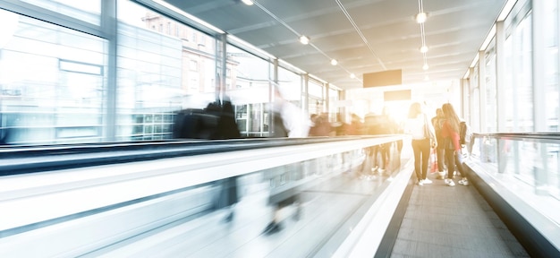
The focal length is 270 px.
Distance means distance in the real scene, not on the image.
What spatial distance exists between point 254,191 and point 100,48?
10.6 feet

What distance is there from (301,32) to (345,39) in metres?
1.16

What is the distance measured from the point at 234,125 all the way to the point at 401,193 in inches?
87.3

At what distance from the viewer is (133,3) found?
436 cm

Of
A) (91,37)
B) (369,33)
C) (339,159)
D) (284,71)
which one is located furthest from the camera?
(284,71)

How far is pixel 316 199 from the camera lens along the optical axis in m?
2.14

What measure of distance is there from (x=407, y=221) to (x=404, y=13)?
393 cm

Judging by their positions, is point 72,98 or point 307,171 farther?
point 72,98

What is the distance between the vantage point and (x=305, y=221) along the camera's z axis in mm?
1768

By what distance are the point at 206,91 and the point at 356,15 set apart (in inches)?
137

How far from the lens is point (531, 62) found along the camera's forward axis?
403cm

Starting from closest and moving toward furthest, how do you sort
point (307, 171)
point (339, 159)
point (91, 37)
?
point (307, 171) < point (339, 159) < point (91, 37)

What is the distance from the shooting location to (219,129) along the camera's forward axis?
2.55 meters

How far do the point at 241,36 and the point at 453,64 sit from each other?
23.0 feet

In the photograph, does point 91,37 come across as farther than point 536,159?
Yes

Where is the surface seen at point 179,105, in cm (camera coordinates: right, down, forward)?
(-108, -25, 289)

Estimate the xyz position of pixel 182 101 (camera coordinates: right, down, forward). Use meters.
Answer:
(-1.10, -0.31, 3.04)

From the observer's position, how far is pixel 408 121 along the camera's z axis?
15.2ft

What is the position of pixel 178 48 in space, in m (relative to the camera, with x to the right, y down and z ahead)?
(-1.57, -1.24, 4.16)

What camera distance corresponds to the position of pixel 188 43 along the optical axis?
535 cm

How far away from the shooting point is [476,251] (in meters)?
2.20

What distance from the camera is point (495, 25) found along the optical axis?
5816 millimetres
